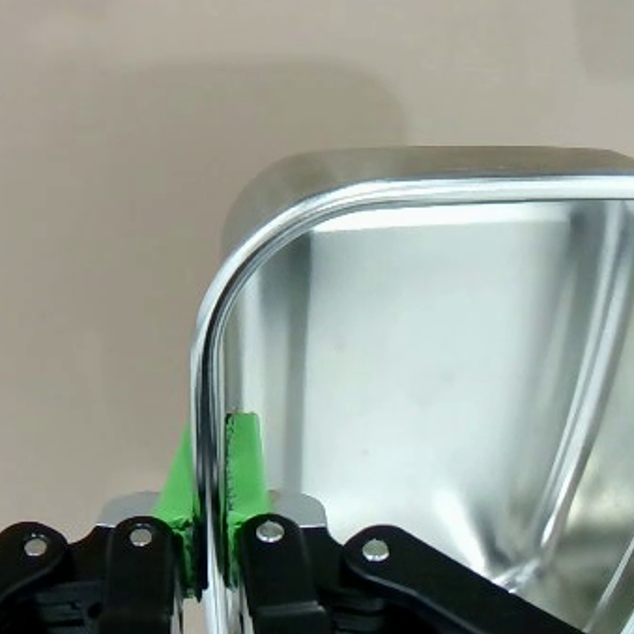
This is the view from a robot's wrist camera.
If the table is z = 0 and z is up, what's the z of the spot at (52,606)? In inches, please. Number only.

7.9

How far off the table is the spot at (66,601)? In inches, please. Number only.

7.9

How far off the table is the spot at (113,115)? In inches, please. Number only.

0.0

